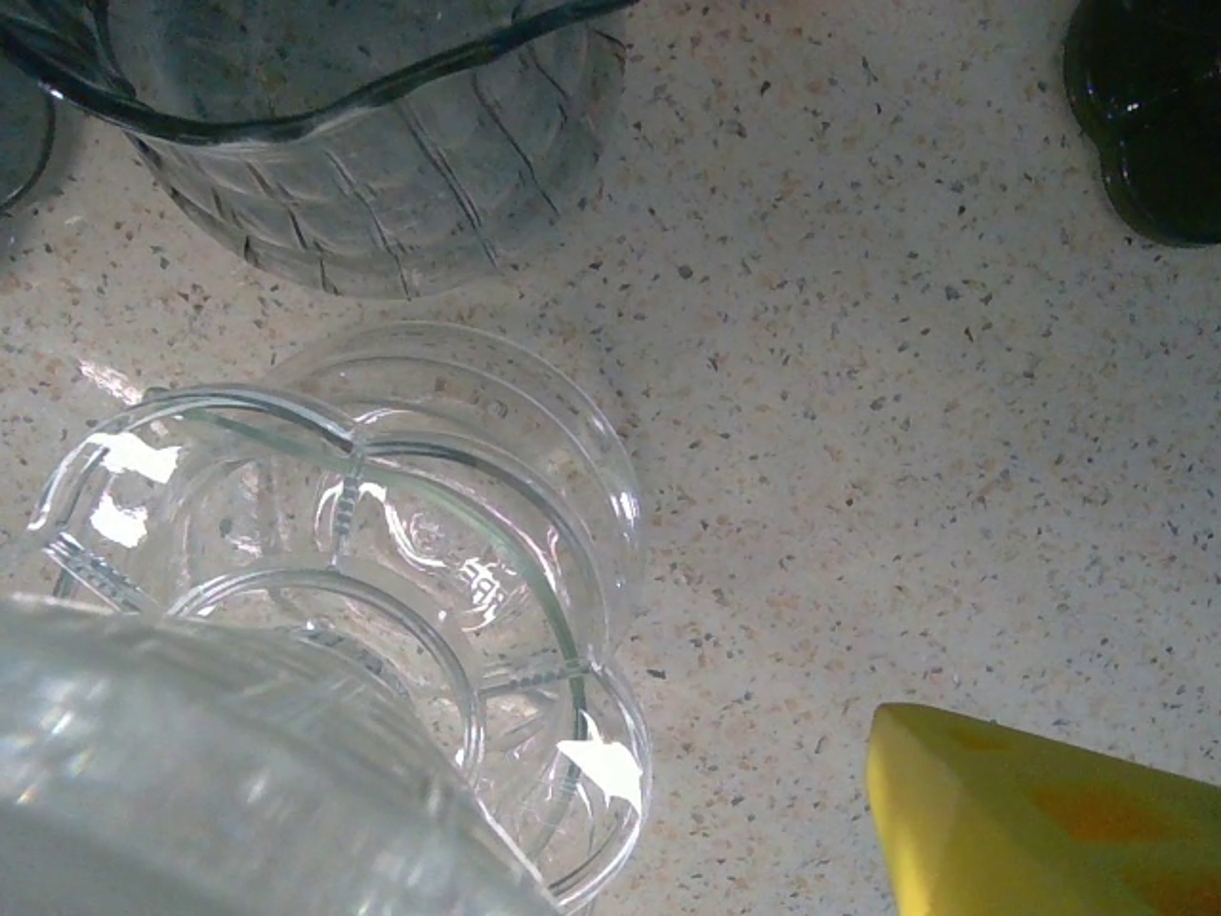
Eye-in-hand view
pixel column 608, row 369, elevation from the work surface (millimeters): 0
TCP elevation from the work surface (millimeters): 112
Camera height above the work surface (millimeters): 196
